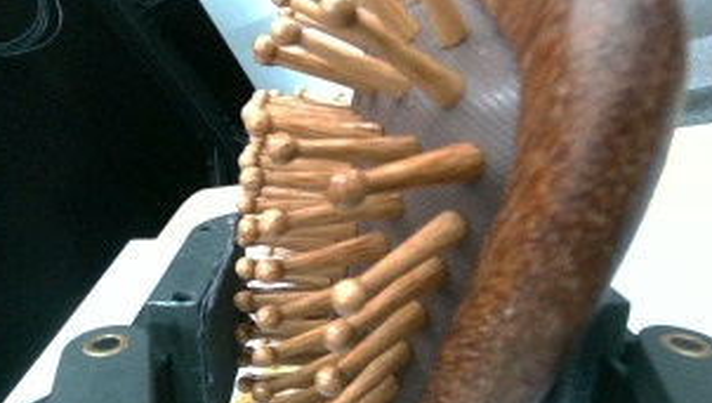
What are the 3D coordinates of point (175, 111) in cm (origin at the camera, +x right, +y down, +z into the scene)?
(-52.8, -26.2, 146.9)

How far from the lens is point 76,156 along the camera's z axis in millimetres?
1253

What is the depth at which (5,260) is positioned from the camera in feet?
3.639

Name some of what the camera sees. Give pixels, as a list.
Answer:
- brush [526, 175]

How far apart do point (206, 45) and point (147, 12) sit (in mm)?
161

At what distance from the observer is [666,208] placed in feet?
0.925

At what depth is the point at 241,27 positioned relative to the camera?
157.2 centimetres

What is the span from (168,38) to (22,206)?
55.3cm

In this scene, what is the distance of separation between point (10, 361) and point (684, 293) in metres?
1.320

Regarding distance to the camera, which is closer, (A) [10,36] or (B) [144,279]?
(B) [144,279]

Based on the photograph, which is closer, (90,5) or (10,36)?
(10,36)

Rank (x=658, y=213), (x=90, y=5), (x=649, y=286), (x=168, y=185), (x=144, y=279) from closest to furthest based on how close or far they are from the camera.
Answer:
(x=649, y=286) < (x=658, y=213) < (x=144, y=279) < (x=90, y=5) < (x=168, y=185)

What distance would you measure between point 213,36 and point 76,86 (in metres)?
0.370

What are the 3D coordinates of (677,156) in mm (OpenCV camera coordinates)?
(185, -25, 310)

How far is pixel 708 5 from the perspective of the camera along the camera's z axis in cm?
138.5

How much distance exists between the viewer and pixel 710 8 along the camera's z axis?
137.2 centimetres

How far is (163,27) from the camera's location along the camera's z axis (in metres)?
1.296

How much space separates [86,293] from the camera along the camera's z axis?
4.117ft
